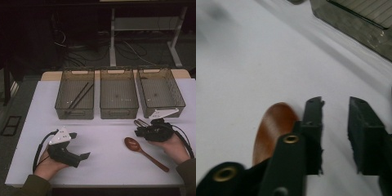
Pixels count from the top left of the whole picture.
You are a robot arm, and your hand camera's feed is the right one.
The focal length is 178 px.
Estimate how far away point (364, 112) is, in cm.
8.2
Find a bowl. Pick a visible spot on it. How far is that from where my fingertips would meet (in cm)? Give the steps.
Where the fingertips would meet: at (331, 108), depth ≈ 11.2 cm
Bowl: at (274, 127), depth ≈ 11.6 cm
Forward = object depth - fingertip depth = 11.6 - 11.2 = 0.4 cm
Right of the fingertips ≈ -3.7 cm
Down from the fingertips ≈ 1.3 cm
Total distance = √(forward² + right² + down²) = √(0.4² + (-3.7)² + 1.3²) = 3.9 cm
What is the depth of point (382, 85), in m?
0.150
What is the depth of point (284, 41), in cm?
20.3
